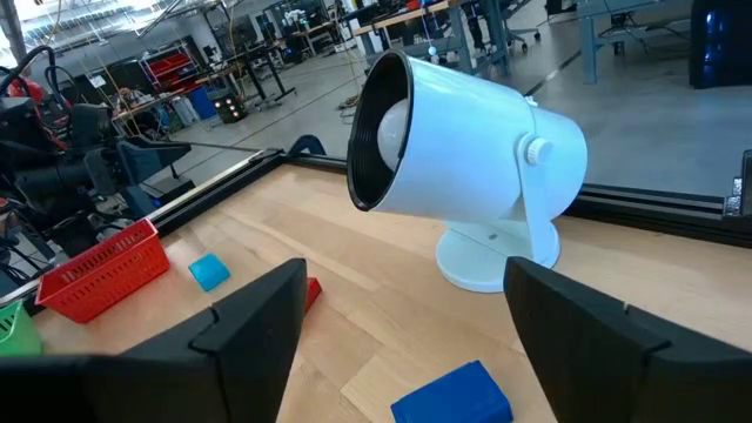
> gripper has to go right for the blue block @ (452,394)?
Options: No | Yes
Yes
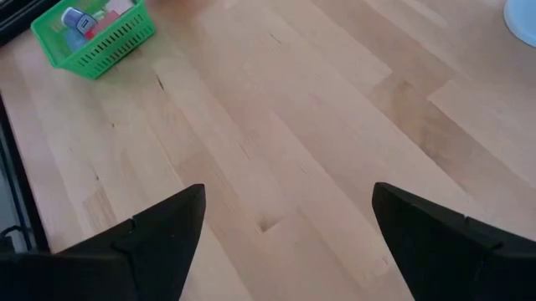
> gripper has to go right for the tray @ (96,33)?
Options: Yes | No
No
